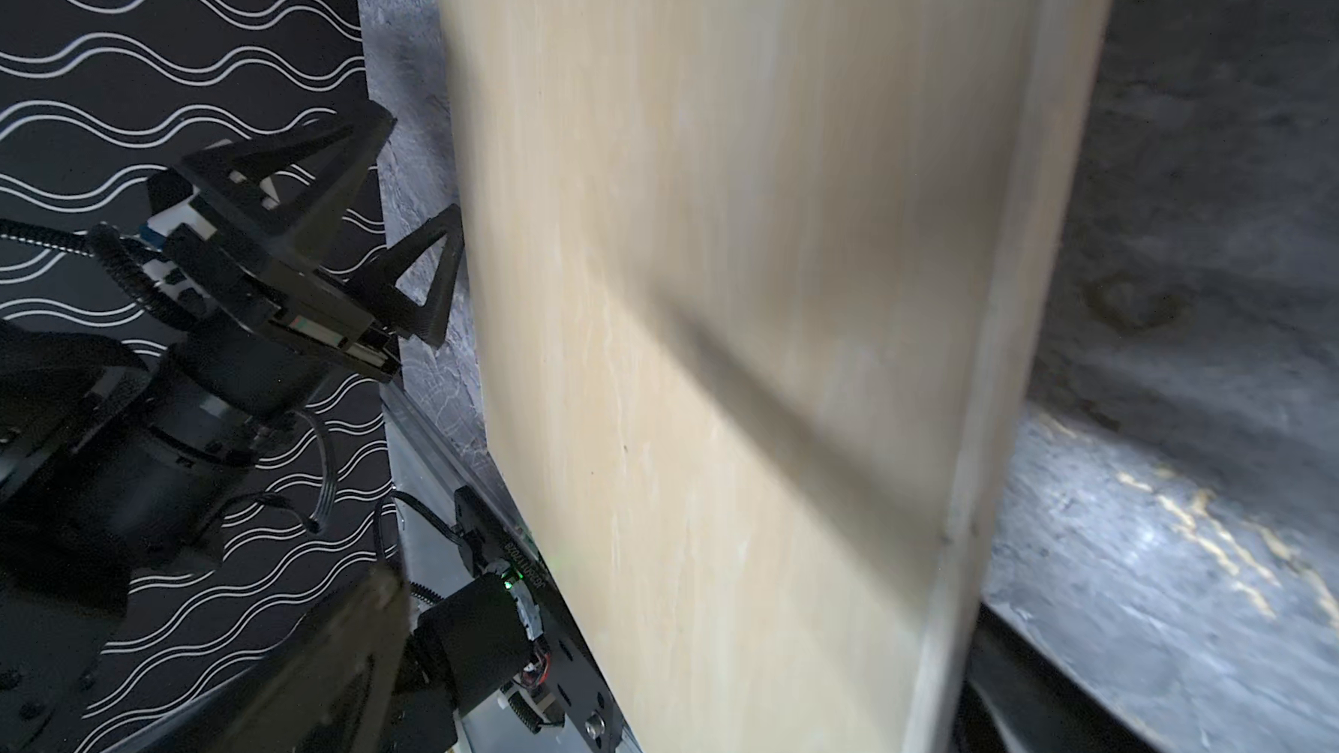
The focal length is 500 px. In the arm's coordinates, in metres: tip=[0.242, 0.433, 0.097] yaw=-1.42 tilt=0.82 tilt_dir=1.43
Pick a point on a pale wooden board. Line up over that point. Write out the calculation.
Pale wooden board: pixel (771, 67)
Where the gripper would land: (747, 521)
Offset right in the image ≈ 0.005 m
Offset up in the image ≈ 0.087 m
Image right, in the arm's axes = (cos(yaw), sin(yaw)) = (cos(-1.42), sin(-1.42)) = (0.150, -0.989)
Image up, in the arm's axes = (-sin(yaw), cos(yaw)) = (0.989, 0.150)
Move = offset right × image right + offset up × image up = 0.005 × (0.150, -0.989) + 0.087 × (0.989, 0.150) = (0.087, 0.008) m
Goal = tip + move = (0.242, 0.433) + (0.087, 0.008) = (0.329, 0.441) m
Distance to move = √(0.087² + 0.008²) = 0.087 m
Already lined up (within 0.02 m)? 0.087 ≥ 0.02, so no
